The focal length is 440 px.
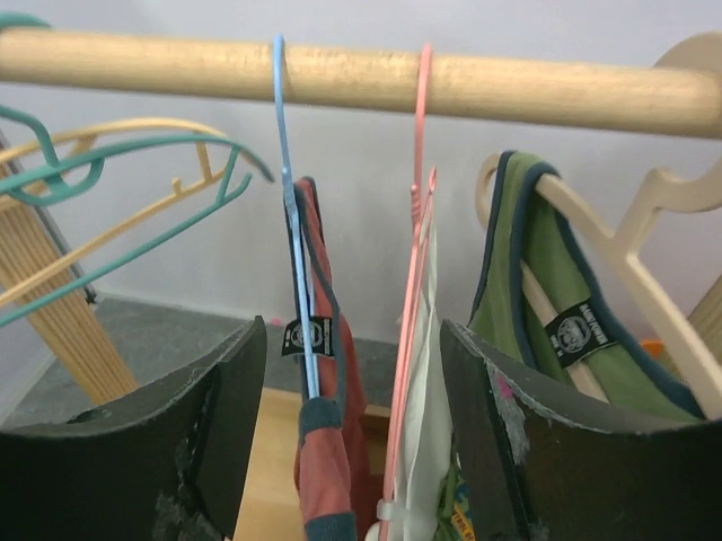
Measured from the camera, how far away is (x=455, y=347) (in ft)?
0.42

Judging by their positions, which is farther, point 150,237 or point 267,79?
point 150,237

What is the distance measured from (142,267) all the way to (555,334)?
73.7 centimetres

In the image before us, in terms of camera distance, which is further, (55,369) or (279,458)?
(55,369)

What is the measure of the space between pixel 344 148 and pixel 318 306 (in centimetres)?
27.9

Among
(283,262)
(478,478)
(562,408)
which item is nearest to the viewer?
(562,408)

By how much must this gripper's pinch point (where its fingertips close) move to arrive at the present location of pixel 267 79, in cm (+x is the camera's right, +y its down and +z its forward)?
(-4.2, -11.3, 6.2)

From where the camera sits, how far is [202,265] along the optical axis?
778 millimetres

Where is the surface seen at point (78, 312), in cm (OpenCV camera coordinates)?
(-26.5, 3.9, 41.2)

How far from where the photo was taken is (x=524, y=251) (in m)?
0.39

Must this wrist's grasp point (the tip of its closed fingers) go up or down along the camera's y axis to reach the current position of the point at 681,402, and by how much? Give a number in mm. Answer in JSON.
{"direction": "down", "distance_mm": 51}

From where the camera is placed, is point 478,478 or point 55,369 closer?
point 478,478

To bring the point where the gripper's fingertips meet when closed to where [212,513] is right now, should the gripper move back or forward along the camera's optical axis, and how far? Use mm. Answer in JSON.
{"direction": "back", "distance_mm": 57}

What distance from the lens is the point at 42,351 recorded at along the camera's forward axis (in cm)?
77.7

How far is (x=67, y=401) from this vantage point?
70.3 centimetres

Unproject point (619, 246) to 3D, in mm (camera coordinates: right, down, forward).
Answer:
(155, -15, 259)

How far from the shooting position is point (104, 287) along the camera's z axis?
88.0 cm

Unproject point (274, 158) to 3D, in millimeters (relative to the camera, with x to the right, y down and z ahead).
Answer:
(-116, -155, 603)

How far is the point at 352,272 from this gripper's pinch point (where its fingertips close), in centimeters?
56.7

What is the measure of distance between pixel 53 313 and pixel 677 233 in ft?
2.31

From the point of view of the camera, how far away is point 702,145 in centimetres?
47.9

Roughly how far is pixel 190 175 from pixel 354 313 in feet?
1.15

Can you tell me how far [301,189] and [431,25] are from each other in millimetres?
241

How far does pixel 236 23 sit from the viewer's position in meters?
0.50

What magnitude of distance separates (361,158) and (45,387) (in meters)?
0.64

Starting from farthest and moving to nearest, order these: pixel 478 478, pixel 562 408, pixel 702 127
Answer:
1. pixel 702 127
2. pixel 478 478
3. pixel 562 408

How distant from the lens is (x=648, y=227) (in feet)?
0.79
